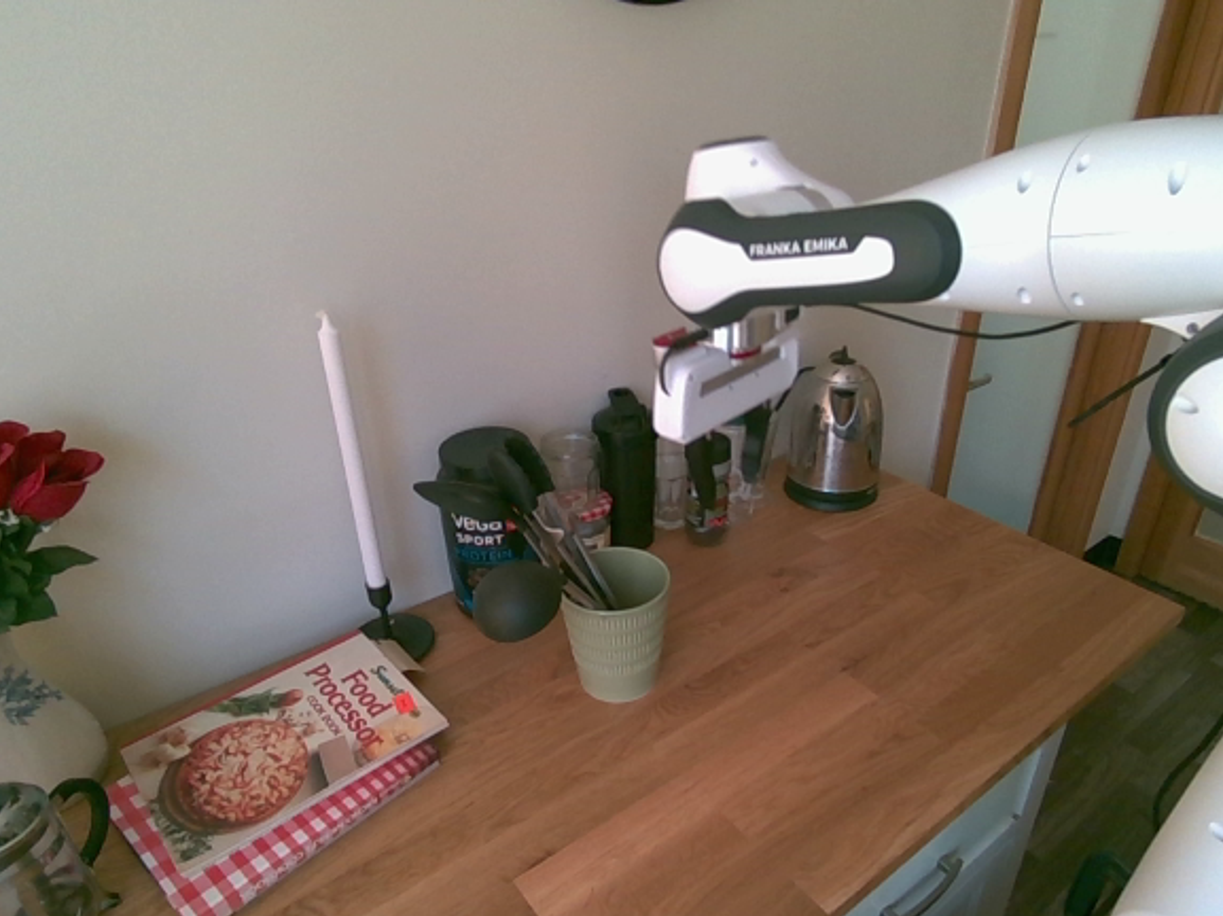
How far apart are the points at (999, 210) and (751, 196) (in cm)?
20.8
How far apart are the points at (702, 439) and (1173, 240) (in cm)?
44.8
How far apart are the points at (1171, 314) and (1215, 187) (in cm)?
7.6
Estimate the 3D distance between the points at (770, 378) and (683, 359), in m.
0.135
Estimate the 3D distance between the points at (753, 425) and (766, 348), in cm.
8.2
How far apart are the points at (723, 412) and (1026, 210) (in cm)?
36.9
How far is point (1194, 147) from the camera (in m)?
0.410
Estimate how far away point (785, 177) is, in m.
0.677
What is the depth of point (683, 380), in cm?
74.9
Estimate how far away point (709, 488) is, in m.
0.848
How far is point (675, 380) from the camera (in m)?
0.750
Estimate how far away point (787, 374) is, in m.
0.875
